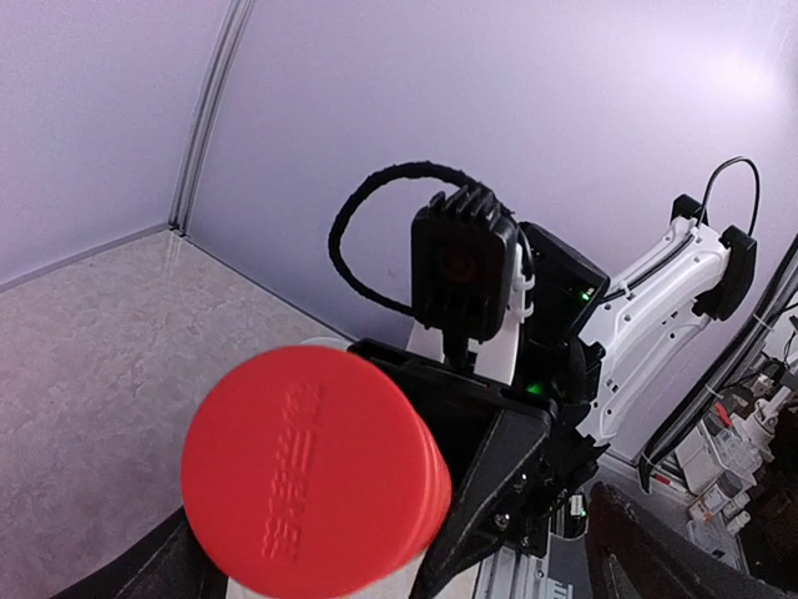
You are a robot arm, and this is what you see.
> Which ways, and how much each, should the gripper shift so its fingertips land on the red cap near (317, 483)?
Left: 0.6 inches, up: 1.2 inches, back: 0.6 inches
